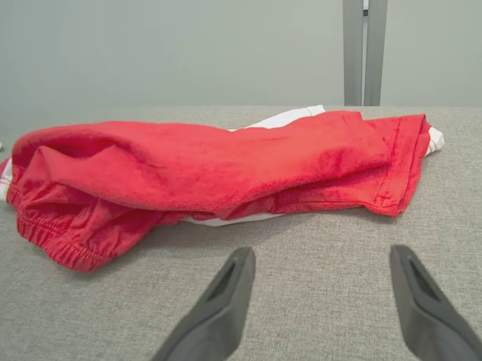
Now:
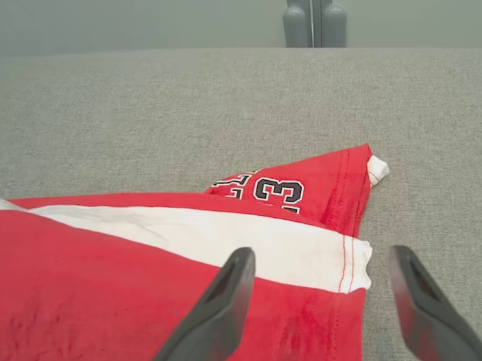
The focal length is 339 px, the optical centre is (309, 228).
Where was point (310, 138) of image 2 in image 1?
hidden
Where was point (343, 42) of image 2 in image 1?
hidden
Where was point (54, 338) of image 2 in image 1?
[183, 180]
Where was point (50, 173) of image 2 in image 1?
hidden
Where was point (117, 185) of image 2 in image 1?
hidden
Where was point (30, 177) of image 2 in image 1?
hidden
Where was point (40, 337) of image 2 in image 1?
[173, 176]
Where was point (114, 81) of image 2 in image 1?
[221, 110]
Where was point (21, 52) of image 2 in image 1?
hidden
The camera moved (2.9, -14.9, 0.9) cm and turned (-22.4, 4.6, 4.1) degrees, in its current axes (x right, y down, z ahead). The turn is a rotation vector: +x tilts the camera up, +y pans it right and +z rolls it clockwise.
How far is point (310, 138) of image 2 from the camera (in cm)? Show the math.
In image 1: hidden, so can't triangulate
Depth by eye ≈ 27.2 cm
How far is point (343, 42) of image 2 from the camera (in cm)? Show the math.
In image 1: hidden, so can't triangulate
Depth by eye ≈ 60.8 cm
